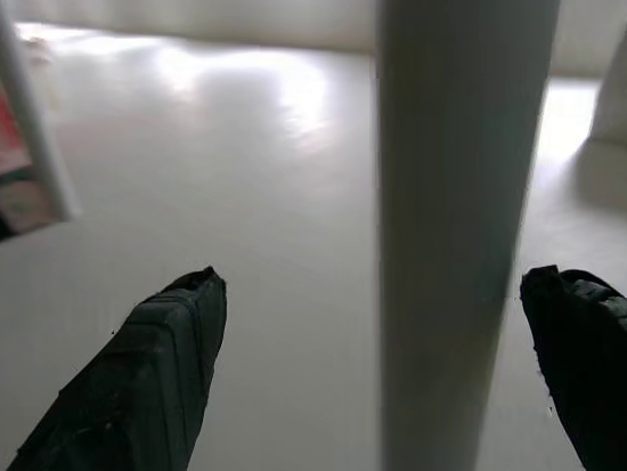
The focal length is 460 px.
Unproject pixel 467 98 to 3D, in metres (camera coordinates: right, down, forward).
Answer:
(0.024, -0.021, 0.069)

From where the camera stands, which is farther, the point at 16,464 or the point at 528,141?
the point at 528,141

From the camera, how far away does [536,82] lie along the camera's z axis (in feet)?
0.241

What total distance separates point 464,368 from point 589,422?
0.98 inches

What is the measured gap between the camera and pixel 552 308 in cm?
8.5

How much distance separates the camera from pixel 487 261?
0.087 m

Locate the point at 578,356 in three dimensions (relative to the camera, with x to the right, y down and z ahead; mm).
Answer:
(47, 21, 79)

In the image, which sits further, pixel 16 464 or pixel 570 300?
pixel 570 300

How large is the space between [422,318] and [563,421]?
33 mm

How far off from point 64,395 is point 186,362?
0.067 feet

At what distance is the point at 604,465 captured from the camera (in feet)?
0.237

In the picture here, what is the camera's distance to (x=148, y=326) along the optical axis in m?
0.076

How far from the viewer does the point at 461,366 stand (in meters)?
0.094

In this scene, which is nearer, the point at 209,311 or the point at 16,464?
the point at 16,464

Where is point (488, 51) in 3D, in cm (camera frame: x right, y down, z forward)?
(2.6, -2.7, 6.6)

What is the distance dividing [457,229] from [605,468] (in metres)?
0.045

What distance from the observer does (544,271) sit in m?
0.087

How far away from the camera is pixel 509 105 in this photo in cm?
7.2

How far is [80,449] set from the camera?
0.059 metres
